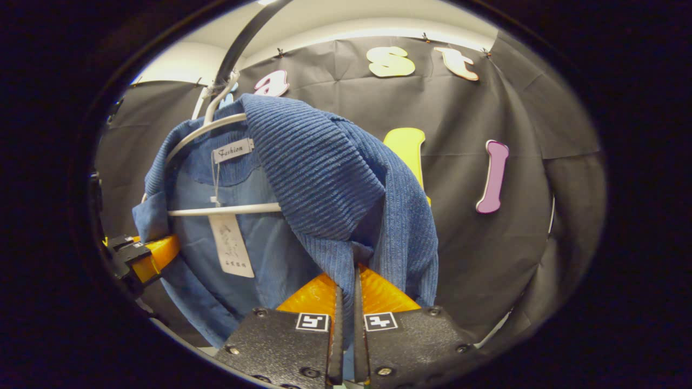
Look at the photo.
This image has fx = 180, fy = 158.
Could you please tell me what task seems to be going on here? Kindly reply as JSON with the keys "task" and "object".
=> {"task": "handling a garment on a hanger", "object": "blue ribbed garment"}
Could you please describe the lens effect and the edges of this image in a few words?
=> Fisheye distortion with black, vignetted edges.
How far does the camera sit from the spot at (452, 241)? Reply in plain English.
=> The picture puts the spot at (452, 241) at a depth of 49.6 cm.
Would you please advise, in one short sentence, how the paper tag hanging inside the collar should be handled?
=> Please move around the tag gently so that it doesn't snag or tear.
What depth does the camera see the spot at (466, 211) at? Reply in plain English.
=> The depth at the spot at (466, 211) is 47.4 cm.
